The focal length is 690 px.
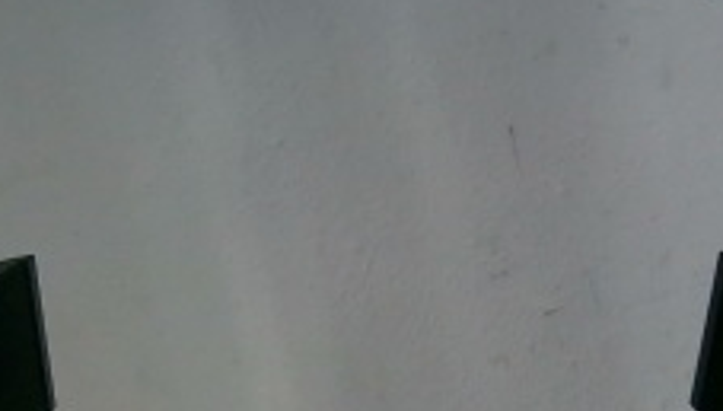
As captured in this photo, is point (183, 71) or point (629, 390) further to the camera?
point (629, 390)

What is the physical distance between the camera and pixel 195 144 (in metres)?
0.207

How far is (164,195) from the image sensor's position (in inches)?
8.18

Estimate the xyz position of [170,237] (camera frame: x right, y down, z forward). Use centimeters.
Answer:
(-5.9, 1.0, 20.9)

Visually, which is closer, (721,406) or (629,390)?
(721,406)

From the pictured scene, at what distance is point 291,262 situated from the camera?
21.3 cm

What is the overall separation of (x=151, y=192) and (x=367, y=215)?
6.7 centimetres

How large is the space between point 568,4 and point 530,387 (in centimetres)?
11.8

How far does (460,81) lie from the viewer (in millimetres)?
213

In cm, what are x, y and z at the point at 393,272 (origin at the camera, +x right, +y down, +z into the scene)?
(0.9, 2.1, 21.7)

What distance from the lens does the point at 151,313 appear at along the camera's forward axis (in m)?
0.211

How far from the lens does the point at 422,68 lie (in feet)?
0.696

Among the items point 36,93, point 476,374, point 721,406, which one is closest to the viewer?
point 721,406

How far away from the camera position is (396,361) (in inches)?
8.63

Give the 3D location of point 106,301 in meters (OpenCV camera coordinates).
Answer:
(-0.080, 0.030, 0.209)

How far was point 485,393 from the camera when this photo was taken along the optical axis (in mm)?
223

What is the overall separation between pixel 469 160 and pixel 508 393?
0.075 meters

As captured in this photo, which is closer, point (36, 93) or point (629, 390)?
point (36, 93)

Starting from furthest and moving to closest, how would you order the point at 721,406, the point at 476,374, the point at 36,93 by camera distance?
the point at 476,374
the point at 36,93
the point at 721,406

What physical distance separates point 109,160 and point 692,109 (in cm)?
17.8

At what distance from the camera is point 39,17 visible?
0.200 m

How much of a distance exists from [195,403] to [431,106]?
0.118 meters

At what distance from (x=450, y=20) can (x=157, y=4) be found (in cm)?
8.7
